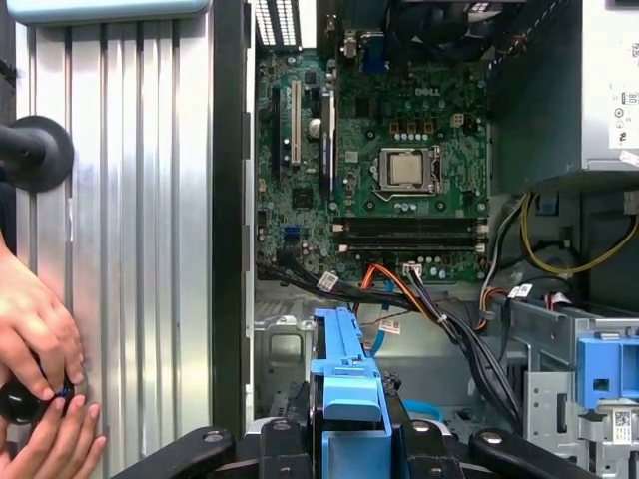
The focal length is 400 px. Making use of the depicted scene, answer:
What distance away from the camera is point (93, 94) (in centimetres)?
43.4

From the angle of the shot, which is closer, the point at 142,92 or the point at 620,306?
the point at 620,306

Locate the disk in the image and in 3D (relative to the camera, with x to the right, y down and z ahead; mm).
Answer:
[345,384], at (9, 46, 129)

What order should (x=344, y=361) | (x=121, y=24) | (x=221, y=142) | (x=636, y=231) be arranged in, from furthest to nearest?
(x=121, y=24)
(x=636, y=231)
(x=221, y=142)
(x=344, y=361)

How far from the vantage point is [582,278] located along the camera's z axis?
16.16 inches

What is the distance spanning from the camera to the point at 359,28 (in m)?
0.374

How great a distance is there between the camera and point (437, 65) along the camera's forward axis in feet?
1.371

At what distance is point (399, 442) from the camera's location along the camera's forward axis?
0.112 meters

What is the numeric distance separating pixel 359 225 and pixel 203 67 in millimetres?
246

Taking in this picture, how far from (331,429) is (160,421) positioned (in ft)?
1.276

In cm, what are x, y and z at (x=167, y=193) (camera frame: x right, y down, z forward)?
(-16.6, -5.7, 43.5)

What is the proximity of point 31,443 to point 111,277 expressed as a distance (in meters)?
0.176

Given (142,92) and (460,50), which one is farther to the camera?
(142,92)

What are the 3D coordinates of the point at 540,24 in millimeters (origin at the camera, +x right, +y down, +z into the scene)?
(187, -186, 329)

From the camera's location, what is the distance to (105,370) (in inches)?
17.19

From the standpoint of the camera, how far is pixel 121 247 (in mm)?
436

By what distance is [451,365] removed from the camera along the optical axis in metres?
0.436

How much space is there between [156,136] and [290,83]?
0.158 metres
